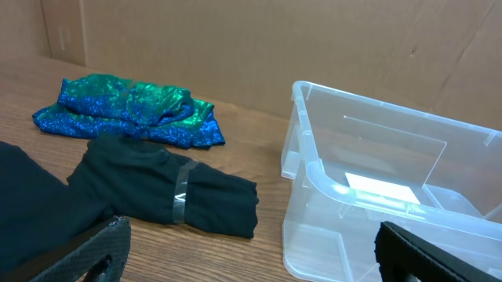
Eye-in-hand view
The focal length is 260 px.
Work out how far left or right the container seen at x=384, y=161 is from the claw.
right 24.0 cm
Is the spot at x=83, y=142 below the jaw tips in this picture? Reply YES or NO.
NO
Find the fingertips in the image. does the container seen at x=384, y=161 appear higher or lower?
higher
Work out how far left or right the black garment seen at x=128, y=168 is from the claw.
left 14.2 cm
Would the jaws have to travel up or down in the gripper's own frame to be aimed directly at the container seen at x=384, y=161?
down
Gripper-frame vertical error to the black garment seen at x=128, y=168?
down 8.2 cm
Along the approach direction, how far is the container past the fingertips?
approximately 32.9 cm
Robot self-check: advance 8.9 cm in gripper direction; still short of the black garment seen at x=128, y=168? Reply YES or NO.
YES
